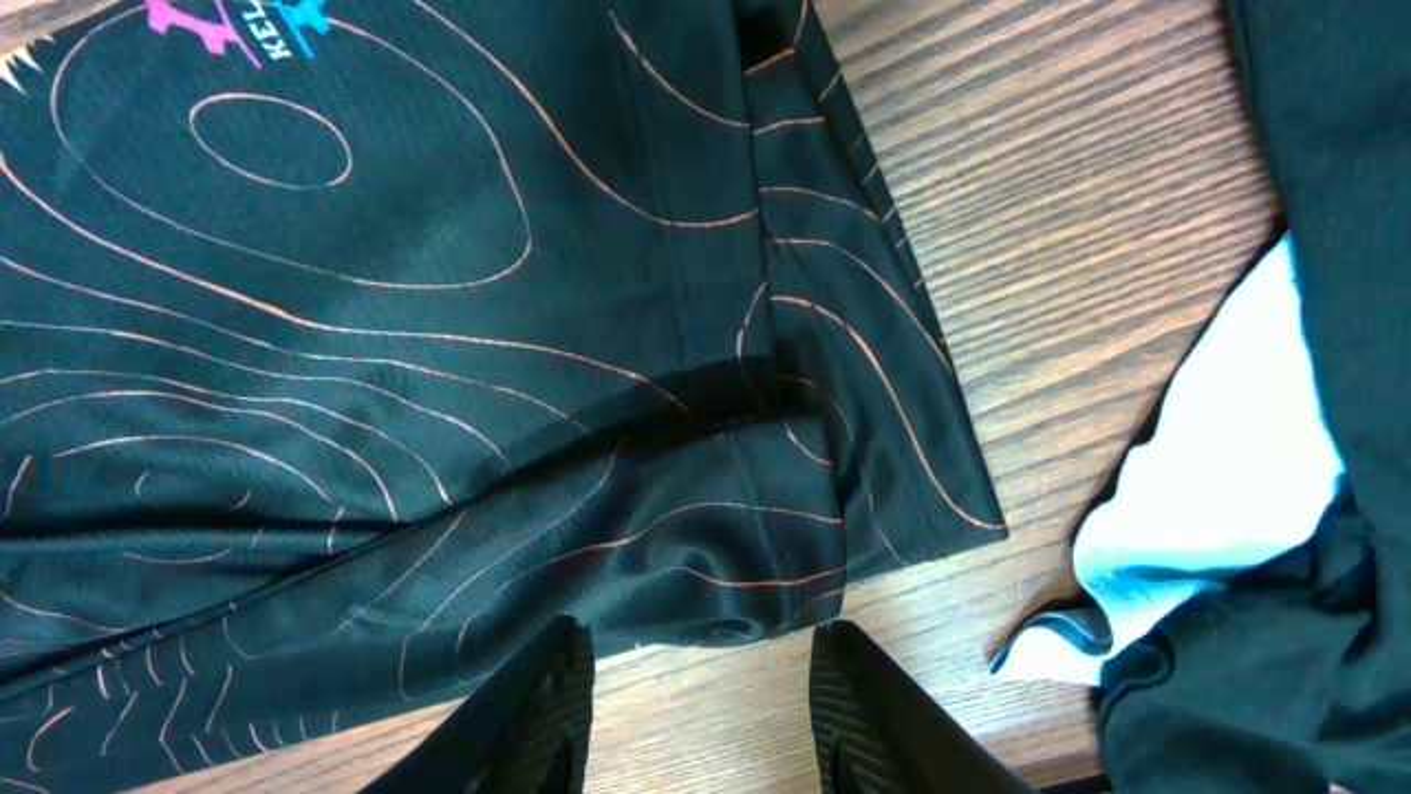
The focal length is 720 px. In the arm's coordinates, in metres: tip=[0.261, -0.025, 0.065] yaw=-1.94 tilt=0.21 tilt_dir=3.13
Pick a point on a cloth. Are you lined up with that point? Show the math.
Cloth: pixel (477, 365)
Going straight down, the gripper lands at: (676, 363)
Offset right in the image ≈ -0.043 m
Offset up in the image ≈ 0.000 m
Image right, in the arm's axes = (cos(yaw), sin(yaw)) = (cos(-1.94), sin(-1.94)) = (-0.361, -0.933)
Image up, in the arm's axes = (-sin(yaw), cos(yaw)) = (0.933, -0.361)
Move = offset right · image right + offset up · image up = -0.043 · (-0.361, -0.933) + 0.000 · (0.933, -0.361) = (0.016, 0.040) m
Goal = tip + move = (0.261, -0.025) + (0.016, 0.040) = (0.277, 0.015) m
Distance to move = √(0.016² + 0.040²) = 0.043 m
Lined up (within 0.02 m)? 0.043 ≥ 0.02, so no
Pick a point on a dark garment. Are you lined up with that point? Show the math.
Dark garment: pixel (1257, 704)
Going straight down, the gripper lands at: (676, 363)
Offset right in the image ≈ 0.174 m
Offset up in the image ≈ -0.116 m
Image right, in the arm's axes = (cos(yaw), sin(yaw)) = (cos(-1.94), sin(-1.94)) = (-0.361, -0.933)
Image up, in the arm's axes = (-sin(yaw), cos(yaw)) = (0.933, -0.361)
Move = offset right · image right + offset up · image up = 0.174 · (-0.361, -0.933) + (-0.116) · (0.933, -0.361) = (-0.171, -0.120) m
Goal = tip + move = (0.261, -0.025) + (-0.171, -0.120) = (0.090, -0.145) m
Distance to move = √((-0.171)² + (-0.120)²) = 0.209 m
Lined up (within 0.02 m)? 0.209 ≥ 0.02, so no
